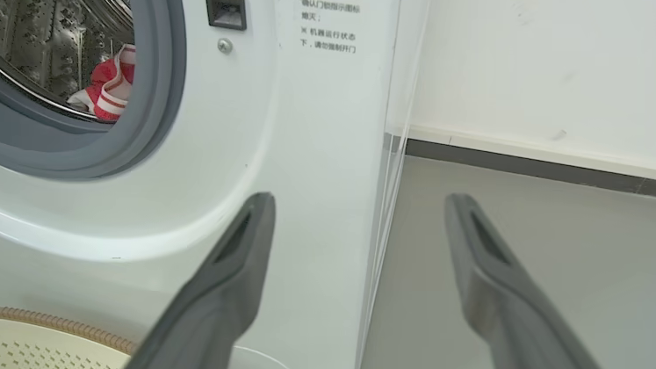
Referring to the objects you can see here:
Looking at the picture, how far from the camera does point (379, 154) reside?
10.30 inches

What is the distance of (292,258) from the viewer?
344mm

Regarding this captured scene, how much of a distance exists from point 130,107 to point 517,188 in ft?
2.586

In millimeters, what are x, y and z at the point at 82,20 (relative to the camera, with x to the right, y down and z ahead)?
(-388, -260, 687)

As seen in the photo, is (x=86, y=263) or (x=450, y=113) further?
(x=450, y=113)

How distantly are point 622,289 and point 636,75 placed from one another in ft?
1.243

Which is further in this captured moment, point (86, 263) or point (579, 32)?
point (579, 32)

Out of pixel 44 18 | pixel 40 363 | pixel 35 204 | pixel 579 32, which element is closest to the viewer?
pixel 35 204

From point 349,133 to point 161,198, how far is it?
0.645 feet

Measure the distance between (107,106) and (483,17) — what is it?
634 mm

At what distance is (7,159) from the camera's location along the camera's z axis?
390 mm

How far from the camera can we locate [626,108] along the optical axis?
763 millimetres

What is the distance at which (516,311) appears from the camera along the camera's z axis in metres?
0.076

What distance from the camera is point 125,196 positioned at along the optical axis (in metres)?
0.382

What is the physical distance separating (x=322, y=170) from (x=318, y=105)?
0.047 metres

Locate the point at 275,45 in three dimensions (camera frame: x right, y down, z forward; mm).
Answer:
(-29, -77, 237)

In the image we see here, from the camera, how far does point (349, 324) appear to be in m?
0.384

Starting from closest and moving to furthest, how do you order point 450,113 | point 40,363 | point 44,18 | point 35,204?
point 35,204 < point 40,363 < point 44,18 < point 450,113

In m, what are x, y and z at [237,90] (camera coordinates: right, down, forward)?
(-0.058, -0.061, 0.280)

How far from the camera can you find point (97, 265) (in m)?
0.422

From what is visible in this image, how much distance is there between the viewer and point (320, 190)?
290mm

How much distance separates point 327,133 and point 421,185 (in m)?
0.658

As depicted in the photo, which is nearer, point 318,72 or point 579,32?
point 318,72
